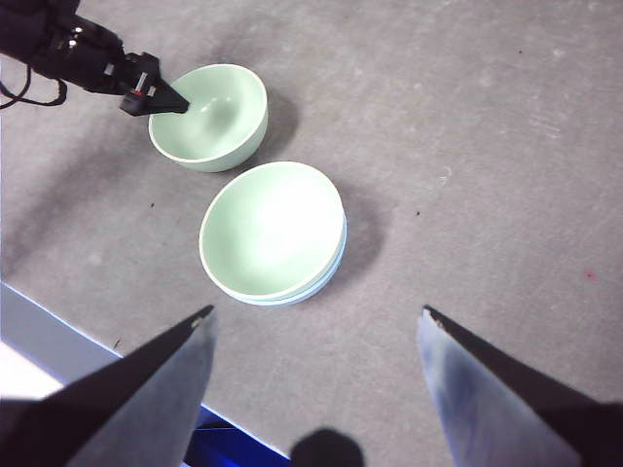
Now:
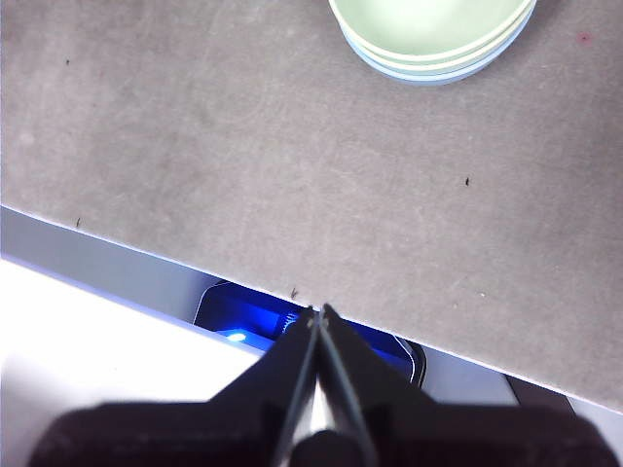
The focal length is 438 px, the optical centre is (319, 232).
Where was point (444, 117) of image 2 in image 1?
[468, 315]
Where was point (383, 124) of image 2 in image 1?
[413, 310]
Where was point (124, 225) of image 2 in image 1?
hidden
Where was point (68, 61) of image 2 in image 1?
[153, 204]
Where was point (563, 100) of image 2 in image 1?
[573, 322]
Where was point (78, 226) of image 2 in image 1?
[116, 347]
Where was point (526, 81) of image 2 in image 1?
[541, 299]
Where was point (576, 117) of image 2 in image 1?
[585, 339]
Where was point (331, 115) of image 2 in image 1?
[369, 293]
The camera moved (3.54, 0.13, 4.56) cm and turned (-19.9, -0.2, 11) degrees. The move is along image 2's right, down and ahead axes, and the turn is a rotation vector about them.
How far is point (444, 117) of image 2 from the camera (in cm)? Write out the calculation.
In image 1: (468, 315)
Lens distortion: small
With the camera's turn undone = (468, 315) rotated by (19.9, 0.2, -11) degrees = (469, 132)
Shift in x = 469 − 444 = 25 px
Pixels from centre = 469 − 319 = 150 px
Depth = (focal length × move right − pixels from centre × move ahead) / shift = (438 × 3.54 − 150 × 4.56) / 25 = (1550.52 − 684) / 25 = 866.52 / 25 = 34.7 cm
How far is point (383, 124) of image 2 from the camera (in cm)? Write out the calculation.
In image 1: (413, 310)
Lens distortion: small
With the camera's turn undone = (413, 310) rotated by (19.9, 0.2, -11) degrees = (414, 137)
Shift in x = 414 − 383 = 31 px
Pixels from centre = 414 − 319 = 95 px
Depth = (focal length × move right − pixels from centre × move ahead) / shift = (438 × 3.54 − 95 × 4.56) / 31 = (1550.52 − 433.2) / 31 = 1117.32 / 31 = 36.0 cm
